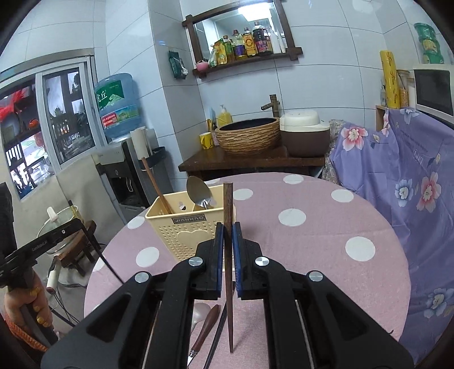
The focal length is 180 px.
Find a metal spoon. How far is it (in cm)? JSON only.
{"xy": [199, 192], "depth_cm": 29.6}
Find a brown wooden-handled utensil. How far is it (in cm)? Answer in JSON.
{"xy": [212, 318], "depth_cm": 21.4}
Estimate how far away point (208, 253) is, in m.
0.083
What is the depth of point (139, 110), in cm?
96.5
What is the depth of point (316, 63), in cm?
81.7
